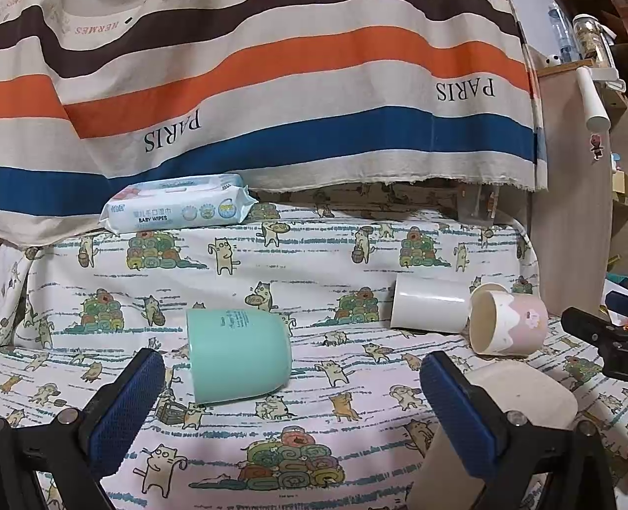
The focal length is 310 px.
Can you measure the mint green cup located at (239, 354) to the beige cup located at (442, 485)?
Roughly 0.183 metres in a straight line.
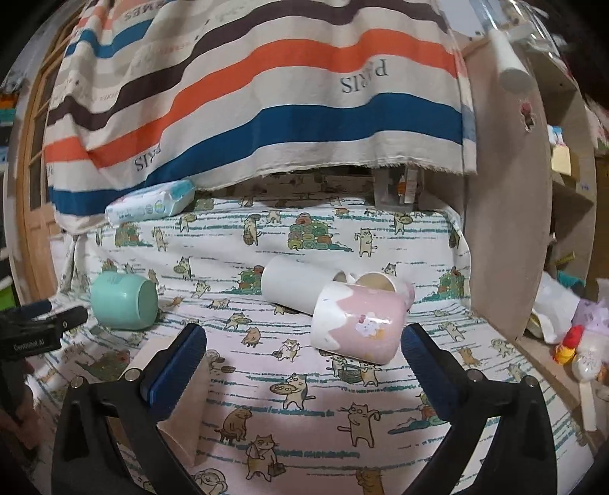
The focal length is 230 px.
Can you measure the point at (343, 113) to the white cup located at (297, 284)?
Roughly 0.308 metres in a straight line.
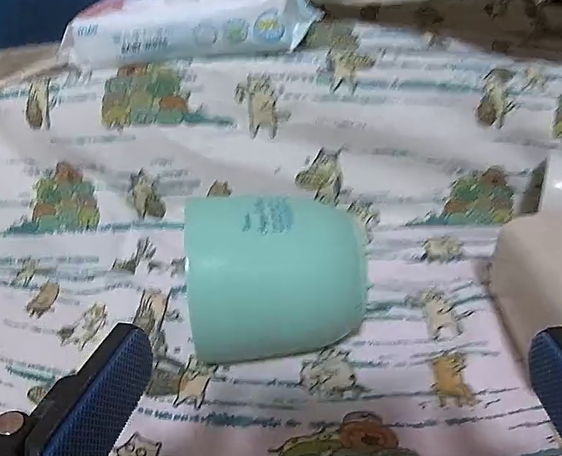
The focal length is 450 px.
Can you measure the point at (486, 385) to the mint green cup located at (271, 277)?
Roughly 0.131 metres in a straight line.
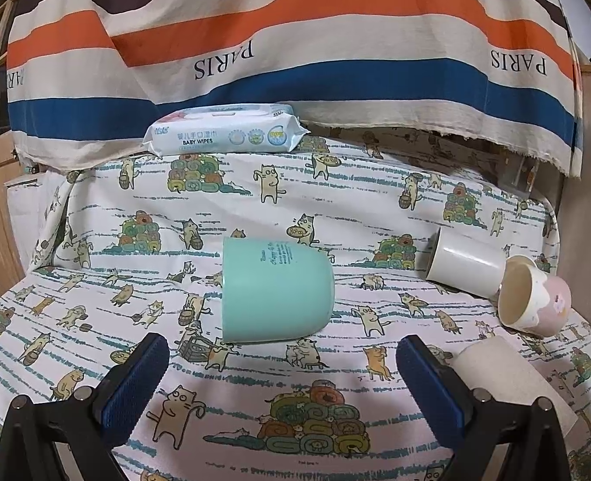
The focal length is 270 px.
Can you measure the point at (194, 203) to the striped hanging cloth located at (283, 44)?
Roughly 0.274 metres in a straight line.
